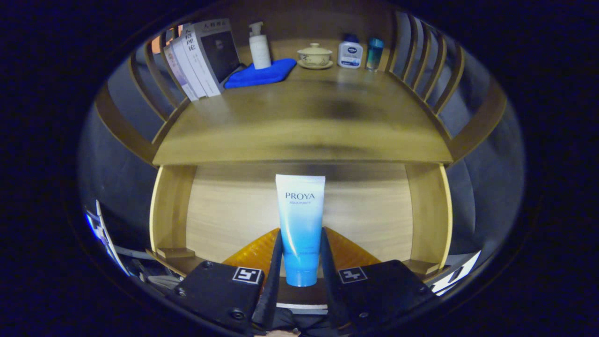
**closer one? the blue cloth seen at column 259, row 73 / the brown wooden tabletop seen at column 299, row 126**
the brown wooden tabletop

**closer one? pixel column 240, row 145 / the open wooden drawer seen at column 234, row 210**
pixel column 240, row 145

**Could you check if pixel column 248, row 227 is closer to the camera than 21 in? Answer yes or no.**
yes

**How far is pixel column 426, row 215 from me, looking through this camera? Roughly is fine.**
approximately 19 cm

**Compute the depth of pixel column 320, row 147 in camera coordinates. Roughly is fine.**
approximately 18 cm

